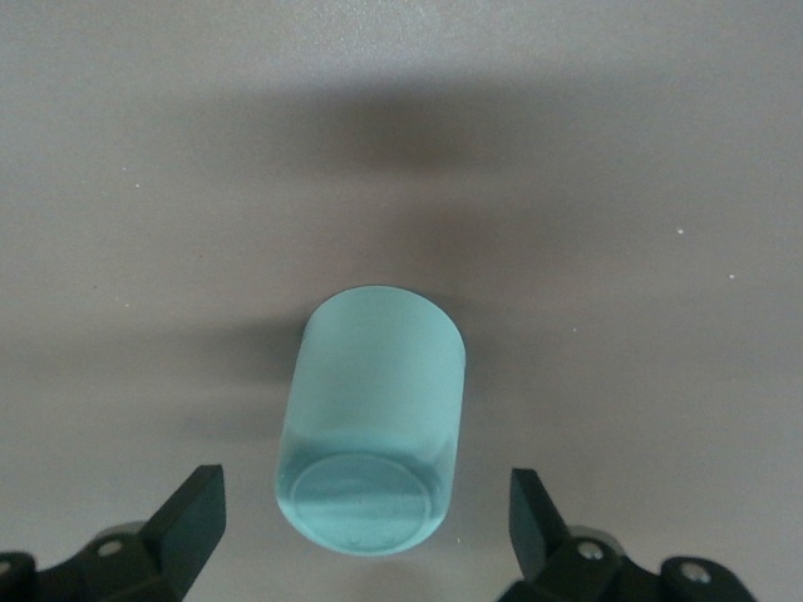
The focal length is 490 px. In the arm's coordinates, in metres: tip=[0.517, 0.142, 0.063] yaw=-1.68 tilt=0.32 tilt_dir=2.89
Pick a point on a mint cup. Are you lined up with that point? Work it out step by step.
Mint cup: pixel (370, 420)
Going straight down, the gripper lands at: (372, 479)
Error right in the image ≈ 0.001 m
Error up in the image ≈ 0.028 m
Image right, in the arm's axes = (cos(yaw), sin(yaw)) = (cos(-1.68), sin(-1.68)) = (-0.109, -0.994)
Image up, in the arm's axes = (-sin(yaw), cos(yaw)) = (0.994, -0.109)
Move = error right × image right + error up × image up = 0.001 × (-0.109, -0.994) + 0.028 × (0.994, -0.109) = (0.028, -0.004) m
Target = tip + move = (0.517, 0.142) + (0.028, -0.004) = (0.545, 0.138) m
Length of the move = √(0.028² + (-0.004)²) = 0.028 m
Lined up (within 0.02 m)? 0.028 ≥ 0.02, so no
